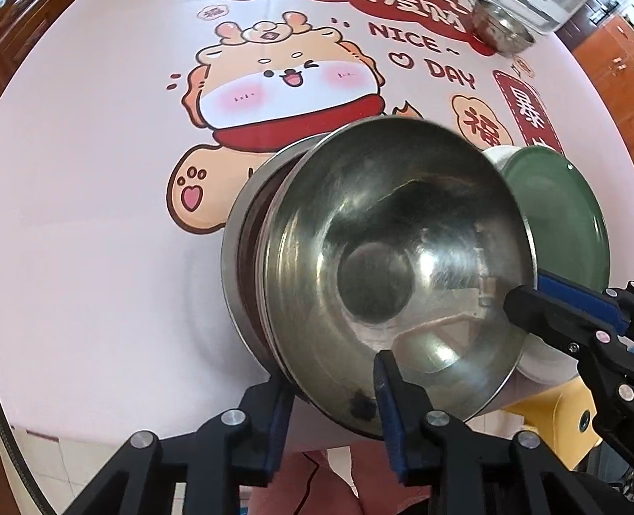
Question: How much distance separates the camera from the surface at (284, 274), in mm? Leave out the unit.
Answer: 121

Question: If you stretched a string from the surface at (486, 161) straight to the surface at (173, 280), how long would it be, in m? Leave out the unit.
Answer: 0.185

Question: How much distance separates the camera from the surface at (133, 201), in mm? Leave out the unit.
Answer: 182

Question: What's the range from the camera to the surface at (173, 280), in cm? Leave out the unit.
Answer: 17.5

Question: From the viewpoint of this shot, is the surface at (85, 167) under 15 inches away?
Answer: Yes.

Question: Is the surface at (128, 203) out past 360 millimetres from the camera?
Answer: No.

